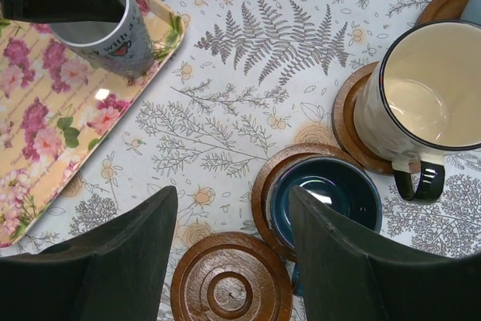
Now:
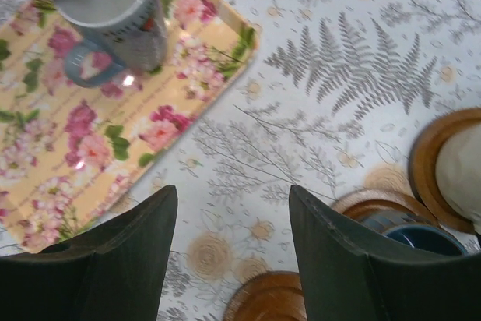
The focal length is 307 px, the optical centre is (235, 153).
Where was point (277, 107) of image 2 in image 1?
[209, 84]
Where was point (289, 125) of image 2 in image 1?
[221, 97]
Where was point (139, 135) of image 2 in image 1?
[87, 124]
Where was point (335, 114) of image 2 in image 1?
[262, 83]
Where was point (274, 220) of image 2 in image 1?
[214, 185]
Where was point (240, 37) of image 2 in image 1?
[171, 26]
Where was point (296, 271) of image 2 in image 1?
[239, 230]
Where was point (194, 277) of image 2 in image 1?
hidden
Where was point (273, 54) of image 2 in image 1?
[202, 38]
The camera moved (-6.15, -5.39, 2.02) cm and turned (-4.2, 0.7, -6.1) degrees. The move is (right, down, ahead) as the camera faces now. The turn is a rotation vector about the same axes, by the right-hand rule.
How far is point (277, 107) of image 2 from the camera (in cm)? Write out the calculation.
Match in image 1: (209, 84)
Lens distortion: small
Without the rotation = (209, 84) rotated by (4.2, -0.7, 6.1) degrees = (214, 57)
Disparity in x = 214 - 277 = -63 px
Pixels from centre = 214 - 235 = -21 px
Depth = (focal length * move right - pixels from centre * move ahead) / disparity = (307 * (-6.15) - (-21) * 2.02) / (-63) = (-1888.05 - (-42.42)) / (-63) = -1845.63 / (-63) = 29.3 cm
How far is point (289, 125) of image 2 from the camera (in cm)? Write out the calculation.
Match in image 1: (221, 97)
Lens distortion: small
Without the rotation = (221, 97) rotated by (4.2, -0.7, 6.1) degrees = (224, 72)
Disparity in x = 224 - 289 = -65 px
Pixels from centre = 224 - 235 = -11 px
Depth = (focal length * move right - pixels from centre * move ahead) / disparity = (307 * (-6.15) - (-11) * 2.02) / (-65) = (-1888.05 - (-22.22)) / (-65) = -1865.83 / (-65) = 28.7 cm
